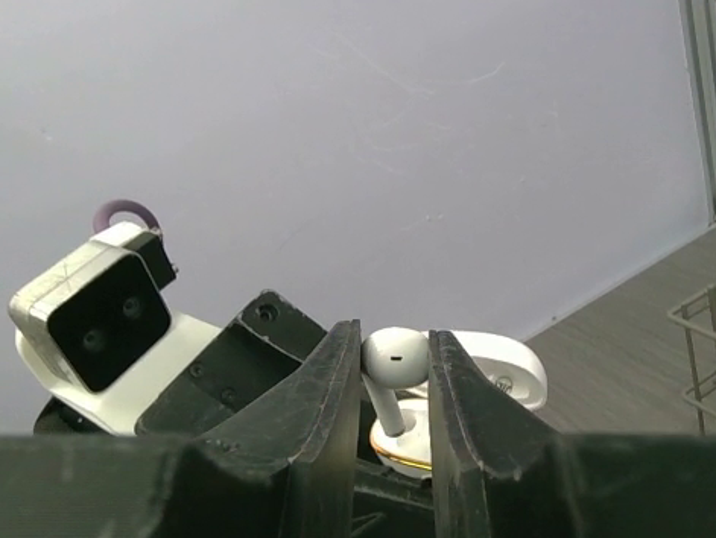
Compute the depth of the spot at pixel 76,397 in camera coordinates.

22.3cm

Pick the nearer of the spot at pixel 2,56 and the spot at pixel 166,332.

The spot at pixel 166,332

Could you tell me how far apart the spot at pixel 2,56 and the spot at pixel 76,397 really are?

43.4cm

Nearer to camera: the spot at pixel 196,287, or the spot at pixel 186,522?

The spot at pixel 186,522

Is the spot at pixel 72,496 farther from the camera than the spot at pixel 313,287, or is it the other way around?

The spot at pixel 313,287

